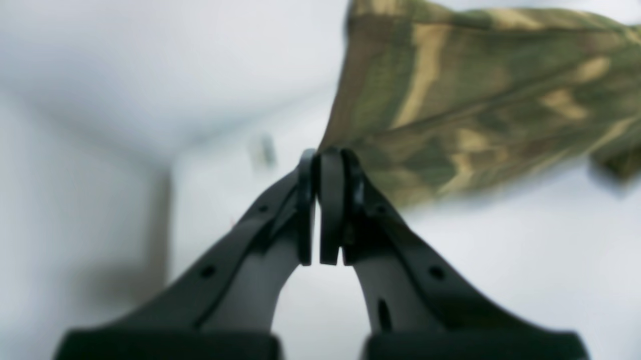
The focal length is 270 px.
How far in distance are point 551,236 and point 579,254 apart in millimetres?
32

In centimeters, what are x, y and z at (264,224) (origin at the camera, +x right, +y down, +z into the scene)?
(-1.8, 1.2, 7.8)

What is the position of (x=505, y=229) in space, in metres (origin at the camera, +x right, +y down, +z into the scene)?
(0.235, 0.062, 0.356)

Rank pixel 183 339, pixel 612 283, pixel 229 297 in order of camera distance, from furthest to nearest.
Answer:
1. pixel 612 283
2. pixel 229 297
3. pixel 183 339

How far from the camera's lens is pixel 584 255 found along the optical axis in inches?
12.37

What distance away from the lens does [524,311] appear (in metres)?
0.32

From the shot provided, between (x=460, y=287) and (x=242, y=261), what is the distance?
0.05m

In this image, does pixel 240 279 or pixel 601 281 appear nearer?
pixel 240 279

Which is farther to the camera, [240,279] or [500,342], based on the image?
[240,279]

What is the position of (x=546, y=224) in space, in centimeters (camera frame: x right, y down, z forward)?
(27.9, 5.3, 34.1)

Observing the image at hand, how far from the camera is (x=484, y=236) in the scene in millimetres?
362

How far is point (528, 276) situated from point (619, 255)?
9.5cm

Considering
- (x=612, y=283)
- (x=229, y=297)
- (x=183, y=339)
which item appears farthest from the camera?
(x=612, y=283)

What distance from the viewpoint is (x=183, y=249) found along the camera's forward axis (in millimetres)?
505

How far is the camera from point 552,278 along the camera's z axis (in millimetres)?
318

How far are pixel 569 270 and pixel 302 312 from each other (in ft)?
1.11

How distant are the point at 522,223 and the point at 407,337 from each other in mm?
397

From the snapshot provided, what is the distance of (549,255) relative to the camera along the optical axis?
0.33 meters

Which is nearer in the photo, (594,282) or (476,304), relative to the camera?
(476,304)

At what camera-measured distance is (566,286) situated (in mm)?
310

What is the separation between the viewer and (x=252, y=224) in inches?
3.07

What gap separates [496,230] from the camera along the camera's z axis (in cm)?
35.9

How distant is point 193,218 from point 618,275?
0.63m
